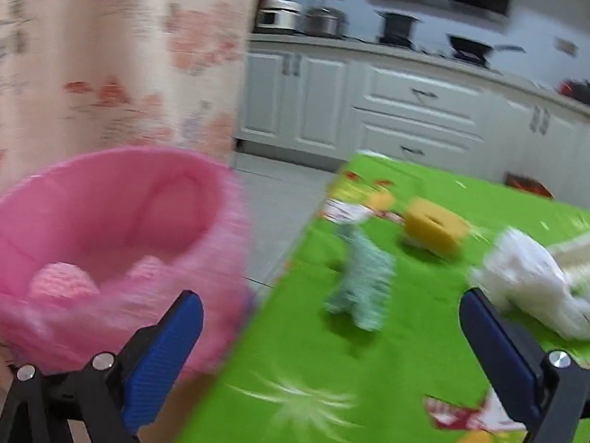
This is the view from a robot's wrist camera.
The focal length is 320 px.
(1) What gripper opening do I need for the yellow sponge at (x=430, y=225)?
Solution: 6.4 cm
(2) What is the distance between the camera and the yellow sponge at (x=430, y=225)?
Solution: 29.9 cm
